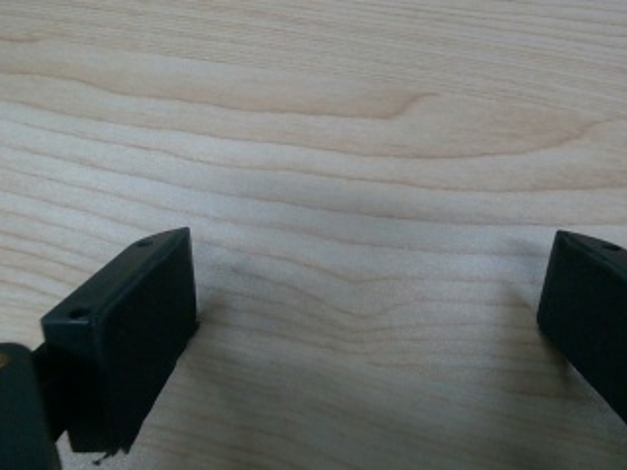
Out of the point at x=547, y=83 and the point at x=524, y=273, the one further from the camera is the point at x=547, y=83.
Out of the point at x=267, y=241 and the point at x=112, y=122, the one further from the camera is the point at x=112, y=122.
Taking depth into account, the point at x=267, y=241 and the point at x=271, y=298 are 16 millimeters apart.
Measured from the camera, the point at x=482, y=375 is 94 millimeters away.
